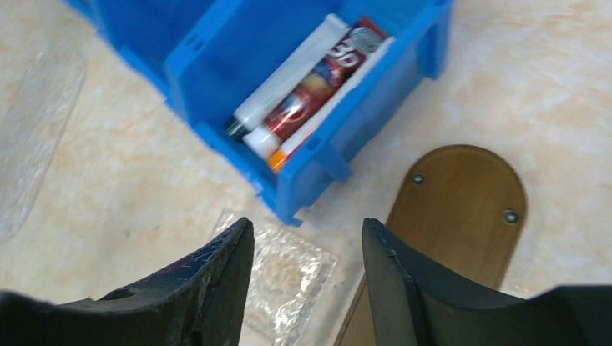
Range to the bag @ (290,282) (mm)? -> Around 351 mm.
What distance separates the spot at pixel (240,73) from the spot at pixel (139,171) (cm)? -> Around 18.6 cm.
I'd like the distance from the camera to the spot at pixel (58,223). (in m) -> Around 0.461 m.
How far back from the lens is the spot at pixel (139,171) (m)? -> Around 0.439 m.
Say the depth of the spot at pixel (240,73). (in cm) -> Around 35.6 cm.
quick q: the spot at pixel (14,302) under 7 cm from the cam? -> Yes.
